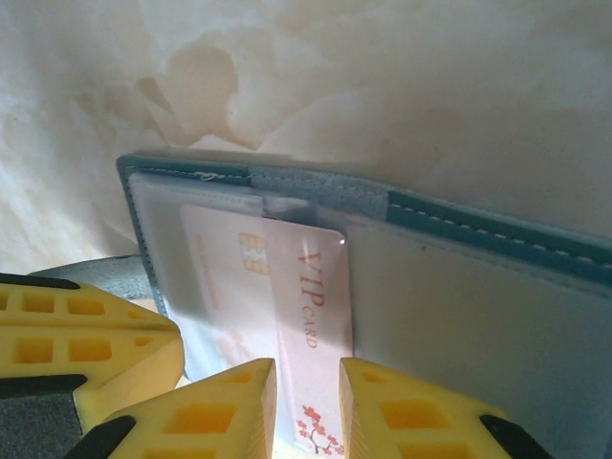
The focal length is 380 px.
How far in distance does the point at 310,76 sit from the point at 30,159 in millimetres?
155

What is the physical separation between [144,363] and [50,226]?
0.134 m

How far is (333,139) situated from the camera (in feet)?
0.286

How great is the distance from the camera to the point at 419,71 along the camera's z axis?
7.1cm

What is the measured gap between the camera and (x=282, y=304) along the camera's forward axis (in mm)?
106

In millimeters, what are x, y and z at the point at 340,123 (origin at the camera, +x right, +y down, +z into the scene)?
(8, -25, 84)

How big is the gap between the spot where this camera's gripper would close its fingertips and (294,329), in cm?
1.7

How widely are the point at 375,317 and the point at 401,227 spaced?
0.086 ft

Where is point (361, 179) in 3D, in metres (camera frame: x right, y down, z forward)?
(0.013, -0.013, 0.087)

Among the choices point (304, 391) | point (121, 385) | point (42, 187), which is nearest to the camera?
point (121, 385)

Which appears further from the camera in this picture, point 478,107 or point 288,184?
point 288,184

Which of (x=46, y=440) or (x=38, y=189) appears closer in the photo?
(x=46, y=440)

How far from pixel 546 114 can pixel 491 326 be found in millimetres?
44

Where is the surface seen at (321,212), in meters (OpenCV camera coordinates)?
(0.004, -0.005, 0.090)

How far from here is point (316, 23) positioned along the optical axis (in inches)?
3.06

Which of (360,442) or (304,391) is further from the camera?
(304,391)

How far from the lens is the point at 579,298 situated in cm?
7.0

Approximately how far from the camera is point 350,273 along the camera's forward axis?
9.2cm

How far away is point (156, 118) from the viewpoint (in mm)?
115

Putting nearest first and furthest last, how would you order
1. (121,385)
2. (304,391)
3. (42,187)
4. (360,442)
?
(360,442)
(121,385)
(304,391)
(42,187)

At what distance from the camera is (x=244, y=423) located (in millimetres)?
62

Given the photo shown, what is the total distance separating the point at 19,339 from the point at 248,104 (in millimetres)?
80

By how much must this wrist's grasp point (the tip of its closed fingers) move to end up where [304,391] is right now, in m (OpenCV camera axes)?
(-0.001, 0.014, 0.024)

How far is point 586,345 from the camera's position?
0.072 metres

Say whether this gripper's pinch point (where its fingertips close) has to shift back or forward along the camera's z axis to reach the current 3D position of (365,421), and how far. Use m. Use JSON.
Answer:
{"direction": "back", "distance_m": 0.031}

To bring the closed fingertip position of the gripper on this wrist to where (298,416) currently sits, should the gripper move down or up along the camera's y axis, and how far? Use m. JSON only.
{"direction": "down", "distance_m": 0.026}
